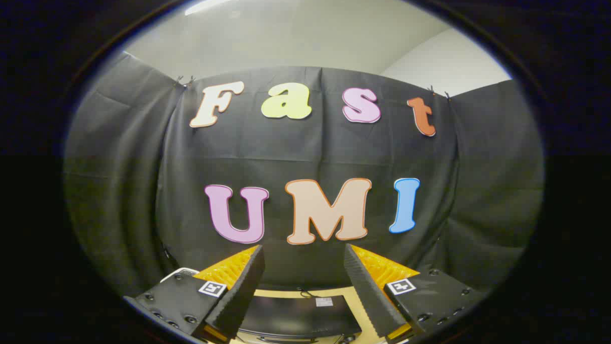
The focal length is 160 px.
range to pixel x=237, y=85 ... 69.6 centimetres.
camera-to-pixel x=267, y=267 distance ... 60.7 centimetres.
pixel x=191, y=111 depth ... 66.1 centimetres.
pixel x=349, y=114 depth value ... 70.5 centimetres.
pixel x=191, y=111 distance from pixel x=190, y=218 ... 62.3 centimetres.
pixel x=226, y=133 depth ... 65.7 centimetres.
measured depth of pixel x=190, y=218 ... 60.4 centimetres.
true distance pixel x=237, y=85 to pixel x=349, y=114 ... 59.8 centimetres.
